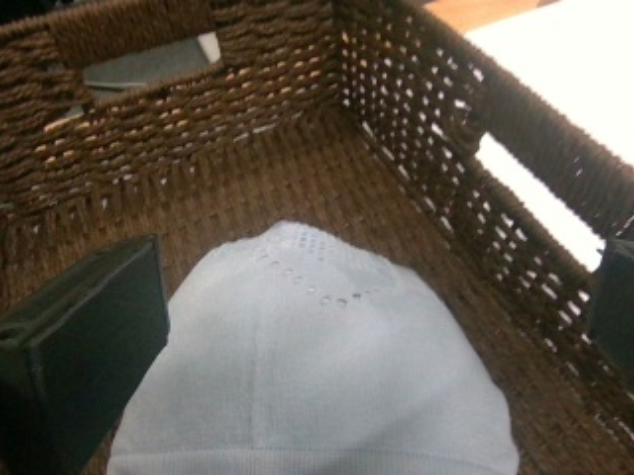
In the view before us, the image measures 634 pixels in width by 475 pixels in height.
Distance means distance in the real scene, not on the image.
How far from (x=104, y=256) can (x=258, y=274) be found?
8.7cm

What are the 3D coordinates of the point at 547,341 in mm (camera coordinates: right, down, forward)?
(121, 55, 219)

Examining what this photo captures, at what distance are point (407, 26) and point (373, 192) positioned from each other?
0.107 meters

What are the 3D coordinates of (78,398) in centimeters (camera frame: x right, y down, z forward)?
(-3.5, 2.3, 6.4)

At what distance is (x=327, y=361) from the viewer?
144mm

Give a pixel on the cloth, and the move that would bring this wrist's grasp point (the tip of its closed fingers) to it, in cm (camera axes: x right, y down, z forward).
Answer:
(314,379), offset (-1.6, 3.9, 2.8)

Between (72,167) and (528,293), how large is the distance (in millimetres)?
285

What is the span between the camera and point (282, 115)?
1.076 ft

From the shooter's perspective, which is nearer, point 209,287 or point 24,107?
point 209,287

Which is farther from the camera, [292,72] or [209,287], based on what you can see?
[292,72]

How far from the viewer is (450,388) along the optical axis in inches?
5.77

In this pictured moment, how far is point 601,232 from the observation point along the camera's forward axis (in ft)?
0.517

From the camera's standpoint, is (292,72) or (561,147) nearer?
(561,147)

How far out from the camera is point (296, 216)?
286mm

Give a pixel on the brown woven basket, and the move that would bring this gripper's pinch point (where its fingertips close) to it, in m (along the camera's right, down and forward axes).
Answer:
(393, 109), offset (0.034, -0.090, 0.161)

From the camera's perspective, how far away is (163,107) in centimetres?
28.1

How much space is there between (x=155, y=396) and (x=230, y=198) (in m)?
0.166

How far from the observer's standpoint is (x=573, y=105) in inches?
13.37

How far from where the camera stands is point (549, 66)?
373 mm
